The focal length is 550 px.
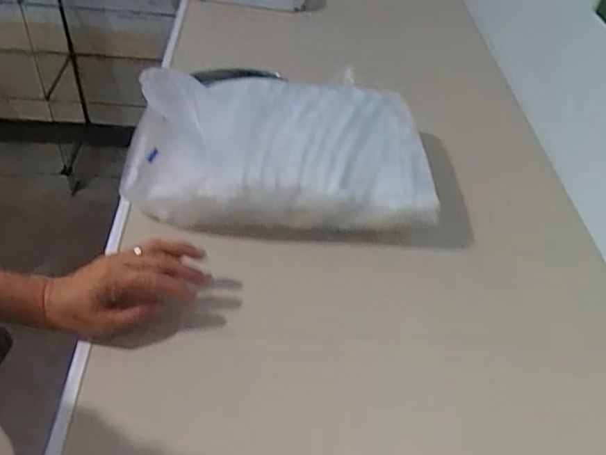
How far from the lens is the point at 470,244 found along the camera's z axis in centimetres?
68.5

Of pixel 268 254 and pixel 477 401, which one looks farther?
pixel 268 254

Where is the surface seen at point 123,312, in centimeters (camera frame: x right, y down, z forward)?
(-16.6, 7.8, 50.8)

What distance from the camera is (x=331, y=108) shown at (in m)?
0.693

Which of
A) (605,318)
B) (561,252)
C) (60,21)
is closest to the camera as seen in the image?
(605,318)

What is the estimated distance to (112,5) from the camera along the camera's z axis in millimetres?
1591

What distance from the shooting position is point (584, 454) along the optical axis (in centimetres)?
53.9

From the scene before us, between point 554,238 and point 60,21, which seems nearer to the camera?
point 554,238

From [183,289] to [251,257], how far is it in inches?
4.79

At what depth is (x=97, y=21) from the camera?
163.4 cm

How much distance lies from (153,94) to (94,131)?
1.600 metres

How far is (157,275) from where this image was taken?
511 mm

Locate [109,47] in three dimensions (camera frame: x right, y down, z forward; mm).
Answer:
(-598, -555, 1698)

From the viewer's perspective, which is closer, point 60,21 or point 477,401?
point 477,401

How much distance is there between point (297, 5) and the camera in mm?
1066

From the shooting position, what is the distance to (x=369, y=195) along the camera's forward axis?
2.089ft

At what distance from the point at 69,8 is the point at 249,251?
1.356 metres

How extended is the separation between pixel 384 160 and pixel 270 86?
171mm

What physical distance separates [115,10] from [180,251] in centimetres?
130.8

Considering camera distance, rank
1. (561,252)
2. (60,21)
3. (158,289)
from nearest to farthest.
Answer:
(158,289) → (561,252) → (60,21)

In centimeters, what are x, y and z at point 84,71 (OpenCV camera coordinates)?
(-71.0, -50.7, 178.5)

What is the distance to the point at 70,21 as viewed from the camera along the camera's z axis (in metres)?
1.684

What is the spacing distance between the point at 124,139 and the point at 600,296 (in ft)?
6.044
